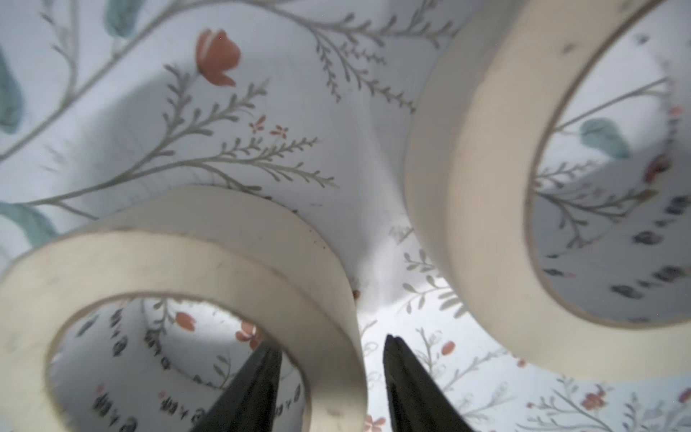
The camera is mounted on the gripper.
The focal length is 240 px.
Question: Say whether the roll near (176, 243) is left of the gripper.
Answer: Yes

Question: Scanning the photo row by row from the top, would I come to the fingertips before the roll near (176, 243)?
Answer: No

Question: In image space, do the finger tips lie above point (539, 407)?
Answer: Yes

